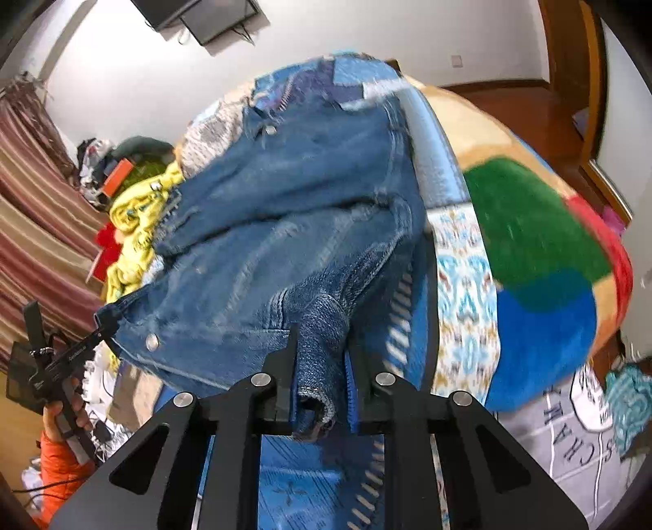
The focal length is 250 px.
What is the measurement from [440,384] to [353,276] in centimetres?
8.5

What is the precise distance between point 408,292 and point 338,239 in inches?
2.68

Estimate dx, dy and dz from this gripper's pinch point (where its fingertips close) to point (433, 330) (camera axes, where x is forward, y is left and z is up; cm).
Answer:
(1.7, -7.3, -0.3)

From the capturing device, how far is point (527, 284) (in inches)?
5.25

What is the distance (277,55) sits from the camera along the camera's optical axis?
1.073 meters

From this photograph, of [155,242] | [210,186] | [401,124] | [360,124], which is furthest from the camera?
[155,242]

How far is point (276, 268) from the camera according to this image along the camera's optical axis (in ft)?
0.639

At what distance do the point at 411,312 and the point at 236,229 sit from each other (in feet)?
0.774

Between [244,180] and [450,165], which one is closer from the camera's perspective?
[450,165]

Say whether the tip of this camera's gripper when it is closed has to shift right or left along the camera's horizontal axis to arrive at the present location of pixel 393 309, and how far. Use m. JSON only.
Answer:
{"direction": "right", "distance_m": 0.049}

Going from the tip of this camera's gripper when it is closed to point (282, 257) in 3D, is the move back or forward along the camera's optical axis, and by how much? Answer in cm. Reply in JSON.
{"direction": "forward", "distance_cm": 7.5}

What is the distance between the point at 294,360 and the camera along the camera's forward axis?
8.8 centimetres

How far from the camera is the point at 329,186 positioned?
0.260m

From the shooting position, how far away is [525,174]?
0.177 metres

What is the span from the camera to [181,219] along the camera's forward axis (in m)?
0.413

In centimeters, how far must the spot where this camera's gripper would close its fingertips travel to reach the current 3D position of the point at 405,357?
5.8

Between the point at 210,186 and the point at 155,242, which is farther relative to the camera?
the point at 155,242

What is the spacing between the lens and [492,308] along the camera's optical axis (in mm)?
135

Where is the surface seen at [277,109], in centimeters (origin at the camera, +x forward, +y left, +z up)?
(52.8, 10.1, 39.9)

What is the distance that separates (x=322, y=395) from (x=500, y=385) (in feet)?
0.365

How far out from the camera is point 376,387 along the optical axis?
73mm

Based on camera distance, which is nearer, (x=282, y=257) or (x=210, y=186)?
(x=282, y=257)

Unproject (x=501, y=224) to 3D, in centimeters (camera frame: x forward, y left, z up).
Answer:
(17.1, -15.6, 3.8)

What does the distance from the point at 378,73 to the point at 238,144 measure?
19.08 inches

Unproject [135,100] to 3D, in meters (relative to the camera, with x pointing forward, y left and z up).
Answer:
(1.103, 1.284, 1.185)

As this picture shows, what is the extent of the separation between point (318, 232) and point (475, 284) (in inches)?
5.29

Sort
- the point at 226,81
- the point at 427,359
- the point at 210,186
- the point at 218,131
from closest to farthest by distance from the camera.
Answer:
the point at 427,359 < the point at 210,186 < the point at 218,131 < the point at 226,81
